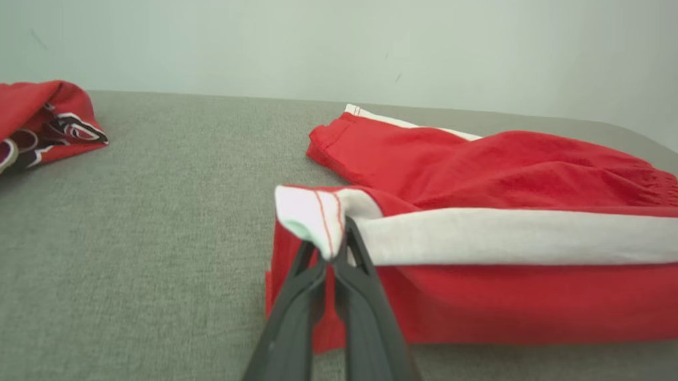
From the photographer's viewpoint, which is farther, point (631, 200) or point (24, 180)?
point (631, 200)

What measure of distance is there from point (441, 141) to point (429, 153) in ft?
0.155

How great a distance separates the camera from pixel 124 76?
1.654 ft

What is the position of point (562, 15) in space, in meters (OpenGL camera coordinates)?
(0.420, 0.331, -0.631)

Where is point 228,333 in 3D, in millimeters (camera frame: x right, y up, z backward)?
(-52, -68, -144)

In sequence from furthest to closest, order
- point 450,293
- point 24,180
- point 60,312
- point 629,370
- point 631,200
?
point 631,200, point 24,180, point 629,370, point 60,312, point 450,293

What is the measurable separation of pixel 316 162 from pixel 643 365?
0.245 meters

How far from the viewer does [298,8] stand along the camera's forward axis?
1.715 feet

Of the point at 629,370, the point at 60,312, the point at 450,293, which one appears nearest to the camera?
the point at 450,293

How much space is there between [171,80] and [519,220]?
1.850ft

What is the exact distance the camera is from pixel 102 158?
232mm

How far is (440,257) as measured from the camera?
0.111 m

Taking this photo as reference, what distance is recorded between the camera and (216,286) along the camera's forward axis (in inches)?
6.37

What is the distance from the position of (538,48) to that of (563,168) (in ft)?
1.693

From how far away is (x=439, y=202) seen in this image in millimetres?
215

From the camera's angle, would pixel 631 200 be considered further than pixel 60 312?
Yes

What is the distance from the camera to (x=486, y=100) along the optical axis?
68.8 centimetres

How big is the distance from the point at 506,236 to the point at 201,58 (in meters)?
0.544

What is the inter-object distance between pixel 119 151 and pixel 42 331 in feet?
0.504

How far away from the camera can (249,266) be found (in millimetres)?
175

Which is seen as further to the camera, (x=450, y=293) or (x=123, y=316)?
(x=123, y=316)

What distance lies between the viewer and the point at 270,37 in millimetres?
533

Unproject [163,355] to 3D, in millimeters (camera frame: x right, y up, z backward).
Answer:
(-78, -73, -132)
